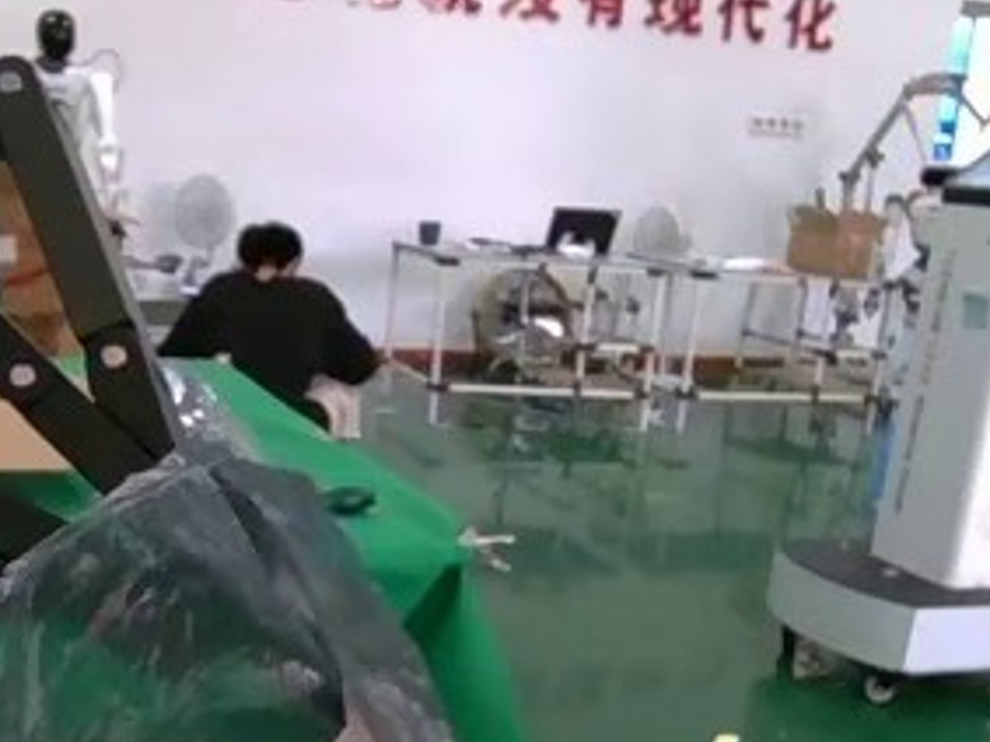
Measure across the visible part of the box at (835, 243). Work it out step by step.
Actual span ≈ 36.4 cm
Edge pixels: (788, 239), (879, 247)
Span in pixels = sqrt((879 - 788)^2 + (247 - 239)^2) = 91 px
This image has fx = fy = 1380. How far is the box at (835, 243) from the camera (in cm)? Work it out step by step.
Depth = focal length * actual span / span in pixels = 1380 * 36.4 / 91 = 552.0 cm
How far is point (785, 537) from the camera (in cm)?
421.8
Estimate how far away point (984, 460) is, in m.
2.825
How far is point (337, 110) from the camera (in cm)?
553.9
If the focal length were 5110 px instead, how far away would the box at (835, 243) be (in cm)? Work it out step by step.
Depth = focal length * actual span / span in pixels = 5110 * 36.4 / 91 = 2044.0 cm
